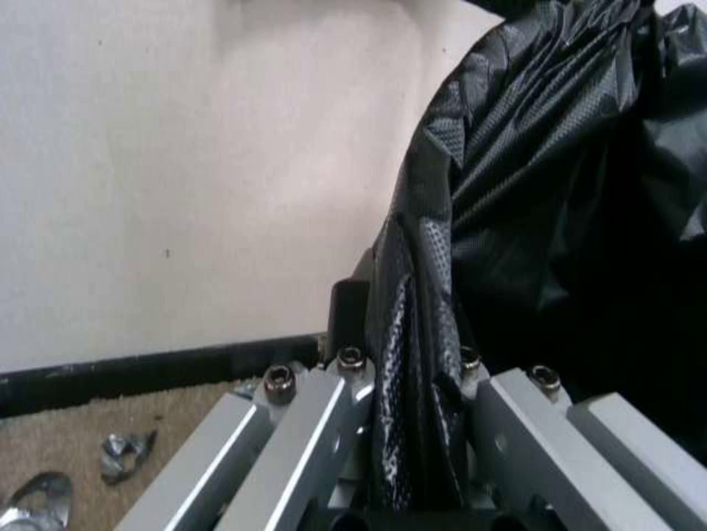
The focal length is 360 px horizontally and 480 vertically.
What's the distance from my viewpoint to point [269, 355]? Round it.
Approx. 19 inches

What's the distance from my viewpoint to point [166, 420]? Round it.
Approx. 17 inches

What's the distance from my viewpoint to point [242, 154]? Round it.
Approx. 13 inches

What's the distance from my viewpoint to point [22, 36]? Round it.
Approx. 10 inches

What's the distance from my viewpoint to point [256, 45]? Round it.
Approx. 12 inches

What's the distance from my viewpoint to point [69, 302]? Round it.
Approx. 15 inches

